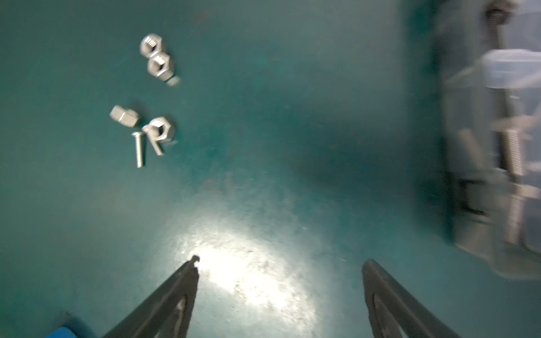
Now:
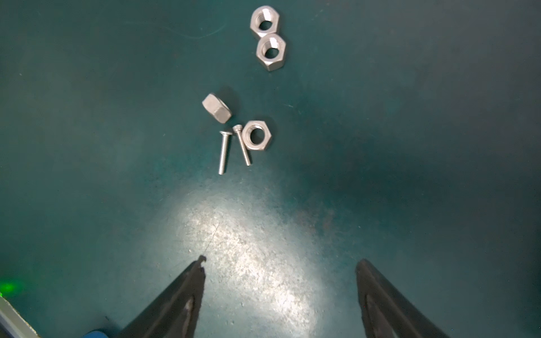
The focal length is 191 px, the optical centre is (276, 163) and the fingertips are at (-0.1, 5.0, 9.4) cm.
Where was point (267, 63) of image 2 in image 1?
[157, 75]
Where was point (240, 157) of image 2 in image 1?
[152, 150]
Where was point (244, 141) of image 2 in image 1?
[152, 136]
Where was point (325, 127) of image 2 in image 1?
[213, 110]
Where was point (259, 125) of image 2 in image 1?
[159, 120]
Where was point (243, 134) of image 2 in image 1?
[150, 131]
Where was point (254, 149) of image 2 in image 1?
[159, 140]
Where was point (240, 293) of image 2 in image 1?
[172, 259]
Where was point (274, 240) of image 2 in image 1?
[191, 208]
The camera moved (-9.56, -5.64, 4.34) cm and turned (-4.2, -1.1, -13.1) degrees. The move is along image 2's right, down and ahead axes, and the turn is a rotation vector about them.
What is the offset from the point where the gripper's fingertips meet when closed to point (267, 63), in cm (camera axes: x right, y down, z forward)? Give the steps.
In image 1: (157, 75)
Lens distortion: small
Without the rotation = (157, 75) rotated by (4.2, 1.1, 13.1) degrees = (182, 33)
Parallax in x = 182 - 267 = -85 px
Pixels from centre = 182 - 276 = -94 px
Depth = (focal length * move right - pixels from centre * move ahead) / parallax = (191 * (-9.56) - (-94) * 4.34) / (-85) = (-1825.96 - (-407.96)) / (-85) = -1418 / (-85) = 16.7 cm
Right of the camera: about -0.8 cm
Down from the camera: about -8.2 cm
Offset = (right, down, depth) - fingertips = (-0.8, -8.2, 16.7) - (-0.1, 5.0, 9.4) = (-0.7, -13.2, 7.3) cm
Between the fingers? no
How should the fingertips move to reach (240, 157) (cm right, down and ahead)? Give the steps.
In image 1: (152, 150)
Lens distortion: small
Without the rotation = (152, 150) rotated by (4.2, 1.1, 13.1) degrees = (163, 109)
Parallax in x = 163 - 240 = -77 px
Pixels from centre = 163 - 276 = -113 px
Depth = (focal length * move right - pixels from centre * move ahead) / parallax = (191 * (-9.56) - (-113) * 4.34) / (-77) = (-1825.96 - (-490.42)) / (-77) = -1335.54 / (-77) = 17.3 cm
Right of the camera = (x - centre x) * depth / focal length = (240 - 276) * 17.3 / 191 = -3.3 cm
Down from the camera = (y - centre y) * depth / focal length = (157 - 163) * 17.3 / 191 = -0.5 cm
Offset = (right, down, depth) - fingertips = (-3.3, -0.5, 17.3) - (-0.1, 5.0, 9.4) = (-3.2, -5.5, 7.9) cm
Between the fingers? no
